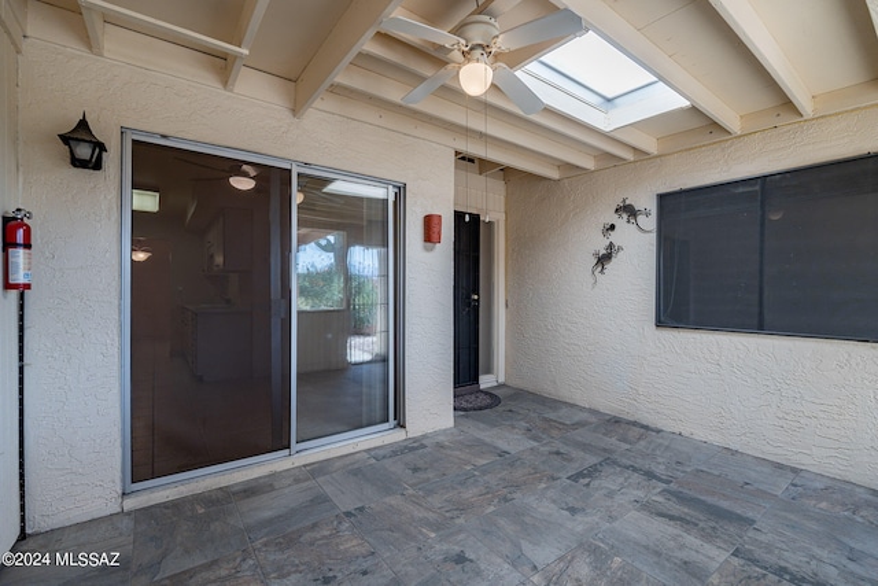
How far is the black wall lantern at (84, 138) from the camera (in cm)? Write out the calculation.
Endpoints: (73, 126), (100, 170)
Real span ≈ 26.7 cm
Apparent span = √((100 - 73)² + (170 - 126)²) = 52 px
Focal length ≈ 380 px
Distance = focal length × real span / apparent span = 380 × 26.7 / 52 = 195.1 cm
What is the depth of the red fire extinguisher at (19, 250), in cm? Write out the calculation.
Endpoints: (18, 208), (17, 290)
Real span ≈ 38.3 cm
Apparent span = √((18 - 17)² + (290 - 208)²) = 82 px
Distance = focal length × real span / apparent span = 380 × 38.3 / 82 = 177.5 cm
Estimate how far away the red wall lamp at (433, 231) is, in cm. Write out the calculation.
Endpoints: (432, 213), (432, 244)
Real span ≈ 26.6 cm
Apparent span = 244 - 213 = 31 px
Distance = focal length × real span / apparent span = 380 × 26.6 / 31 = 326.1 cm
